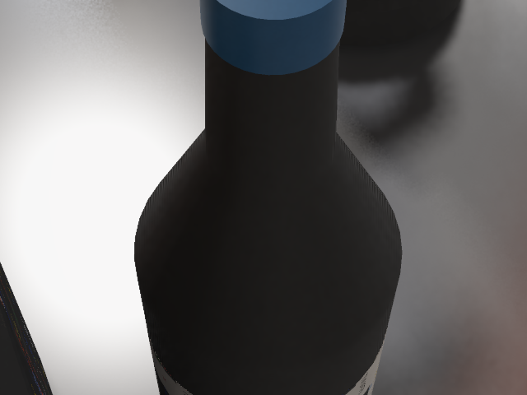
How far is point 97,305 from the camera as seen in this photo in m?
0.512

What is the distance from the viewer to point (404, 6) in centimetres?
56.6

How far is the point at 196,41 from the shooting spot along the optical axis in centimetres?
59.3

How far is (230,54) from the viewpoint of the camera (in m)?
0.224

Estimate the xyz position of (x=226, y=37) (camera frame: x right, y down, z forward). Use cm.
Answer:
(-0.7, -3.2, 22.1)

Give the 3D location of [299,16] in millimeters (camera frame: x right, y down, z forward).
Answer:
(7, -34, 212)

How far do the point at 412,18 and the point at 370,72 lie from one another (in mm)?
35

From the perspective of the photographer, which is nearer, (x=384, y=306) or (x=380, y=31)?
(x=384, y=306)

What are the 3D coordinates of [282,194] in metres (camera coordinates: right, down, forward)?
(0.005, -0.001, 0.264)

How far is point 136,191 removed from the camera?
545 mm

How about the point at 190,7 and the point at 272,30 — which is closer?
the point at 272,30

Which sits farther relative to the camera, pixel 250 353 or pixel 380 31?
pixel 380 31

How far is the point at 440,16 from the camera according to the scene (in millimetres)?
591

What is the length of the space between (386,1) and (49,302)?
22.3cm

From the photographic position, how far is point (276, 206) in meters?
0.266

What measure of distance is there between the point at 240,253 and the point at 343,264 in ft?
0.092

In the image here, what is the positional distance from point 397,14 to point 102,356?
0.744 ft

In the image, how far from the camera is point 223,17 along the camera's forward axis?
8.51 inches

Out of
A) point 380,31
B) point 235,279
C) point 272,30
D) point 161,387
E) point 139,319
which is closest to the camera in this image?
point 272,30

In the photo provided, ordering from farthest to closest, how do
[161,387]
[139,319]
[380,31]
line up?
[380,31], [139,319], [161,387]

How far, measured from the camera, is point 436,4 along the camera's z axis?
57.7 cm

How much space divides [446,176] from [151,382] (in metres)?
0.177

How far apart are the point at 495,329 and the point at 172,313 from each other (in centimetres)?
24.7
